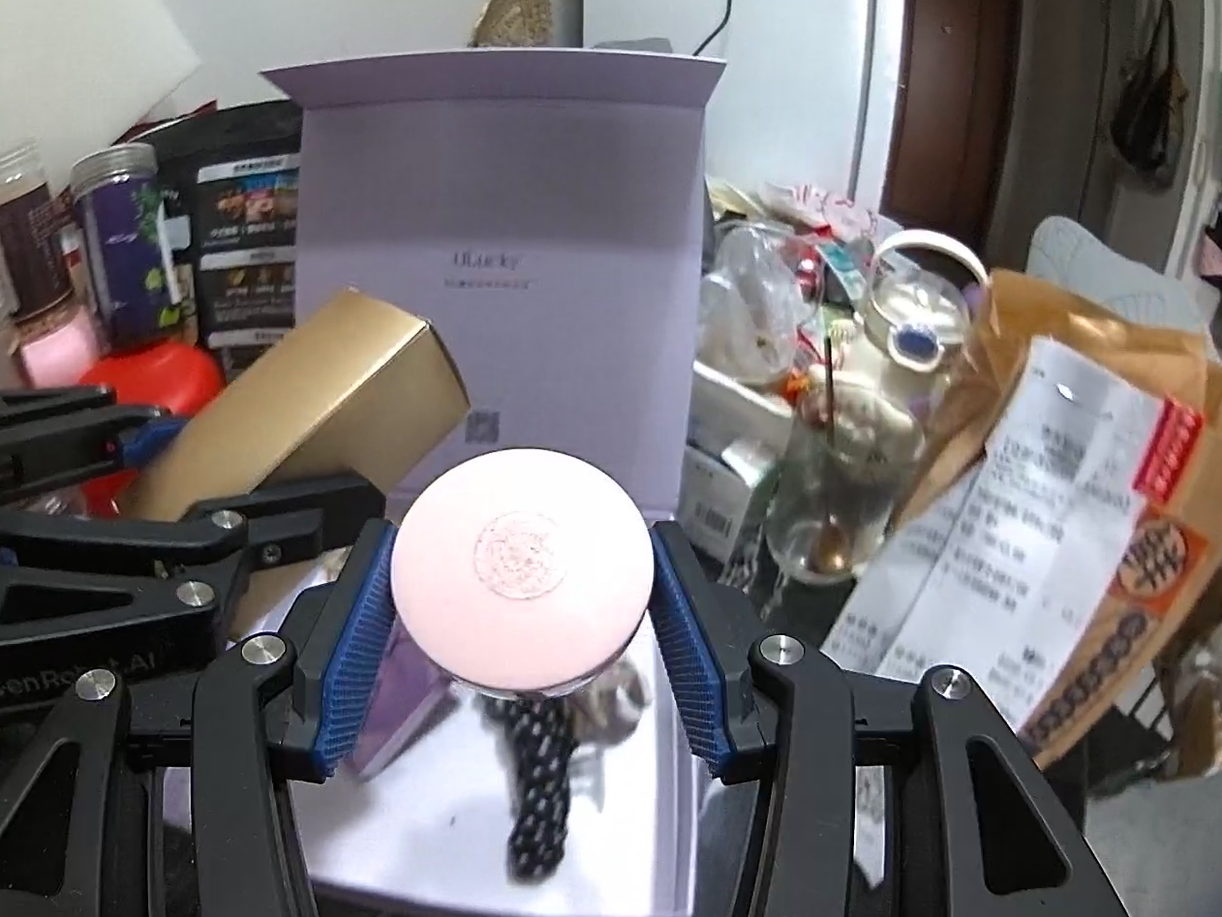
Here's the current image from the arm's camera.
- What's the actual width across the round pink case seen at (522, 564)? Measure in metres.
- 0.049 metres
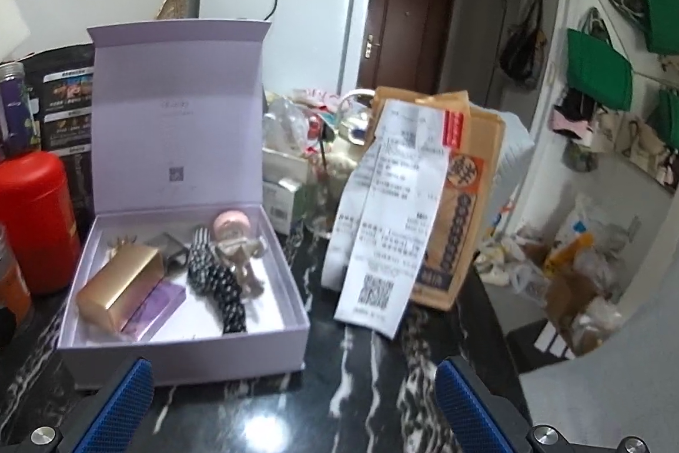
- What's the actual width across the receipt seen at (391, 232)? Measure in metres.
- 0.094 metres
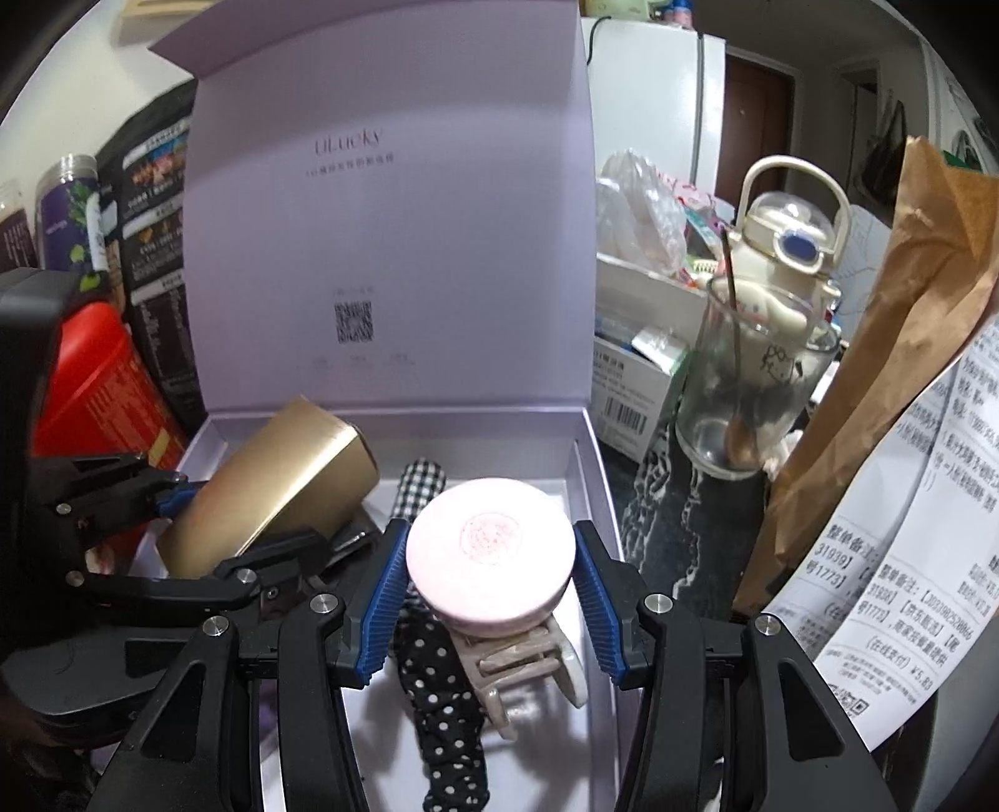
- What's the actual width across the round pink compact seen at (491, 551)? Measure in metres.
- 0.048 metres
